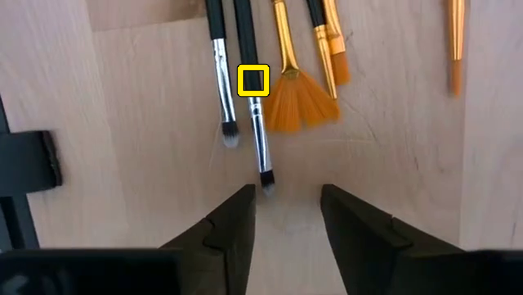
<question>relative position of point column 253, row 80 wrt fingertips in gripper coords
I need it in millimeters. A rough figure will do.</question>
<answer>Left: 14 millimetres, up: 45 millimetres, back: 1 millimetre</answer>
